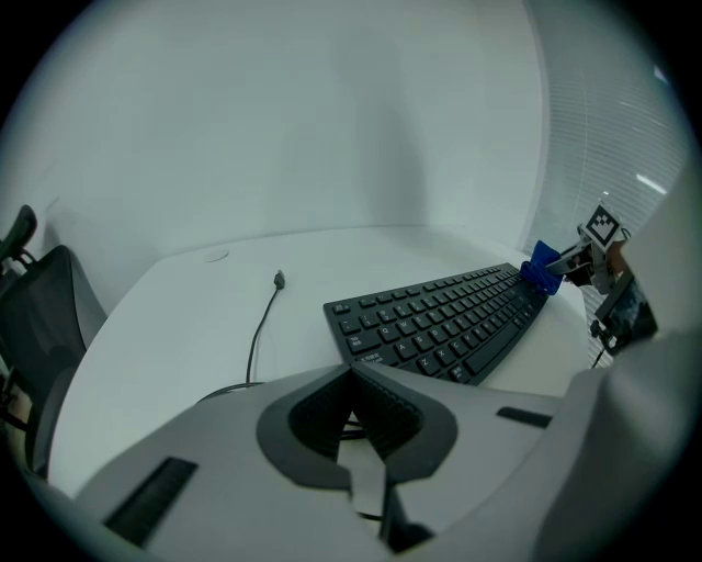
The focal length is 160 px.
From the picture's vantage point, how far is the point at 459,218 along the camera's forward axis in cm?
65.1

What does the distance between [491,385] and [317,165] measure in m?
0.507

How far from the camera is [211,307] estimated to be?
0.179 metres

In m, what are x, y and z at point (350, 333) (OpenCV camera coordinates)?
(-0.002, 0.044, 0.135)

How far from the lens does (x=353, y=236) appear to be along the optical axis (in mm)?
418

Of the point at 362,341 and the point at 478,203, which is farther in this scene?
the point at 478,203

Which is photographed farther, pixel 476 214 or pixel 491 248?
pixel 476 214

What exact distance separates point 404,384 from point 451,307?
130 millimetres

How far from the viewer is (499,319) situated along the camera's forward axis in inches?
6.18

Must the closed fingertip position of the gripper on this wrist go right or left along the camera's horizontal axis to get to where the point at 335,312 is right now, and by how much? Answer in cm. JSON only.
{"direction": "left", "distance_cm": 2.4}

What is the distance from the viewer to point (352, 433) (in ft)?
0.346

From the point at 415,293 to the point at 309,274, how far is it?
0.160 meters

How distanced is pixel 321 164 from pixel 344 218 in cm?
16.0

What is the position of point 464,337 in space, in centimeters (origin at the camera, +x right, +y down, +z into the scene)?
(10.6, 5.4, 13.5)

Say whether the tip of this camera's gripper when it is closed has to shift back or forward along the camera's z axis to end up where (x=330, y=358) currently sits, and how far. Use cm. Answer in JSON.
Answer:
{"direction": "forward", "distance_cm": 3.3}

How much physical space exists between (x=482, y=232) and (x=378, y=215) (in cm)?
55.0

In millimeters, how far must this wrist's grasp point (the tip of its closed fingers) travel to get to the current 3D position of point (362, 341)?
18

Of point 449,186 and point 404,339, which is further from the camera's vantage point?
point 449,186

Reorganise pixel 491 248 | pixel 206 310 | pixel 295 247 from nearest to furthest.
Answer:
1. pixel 206 310
2. pixel 295 247
3. pixel 491 248

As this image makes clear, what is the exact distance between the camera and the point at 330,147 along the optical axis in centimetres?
34.6

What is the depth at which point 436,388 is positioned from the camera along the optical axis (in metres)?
0.066

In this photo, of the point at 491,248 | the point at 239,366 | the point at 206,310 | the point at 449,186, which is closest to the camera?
the point at 239,366

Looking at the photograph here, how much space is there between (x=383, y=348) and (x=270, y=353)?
104 millimetres

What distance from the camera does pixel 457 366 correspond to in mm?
113

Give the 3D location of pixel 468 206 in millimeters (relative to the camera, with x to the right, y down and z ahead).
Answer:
(543, -346, 642)

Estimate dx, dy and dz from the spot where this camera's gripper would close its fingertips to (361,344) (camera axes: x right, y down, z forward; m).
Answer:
(-0.001, -0.003, 0.016)

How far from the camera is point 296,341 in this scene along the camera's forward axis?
0.155 metres
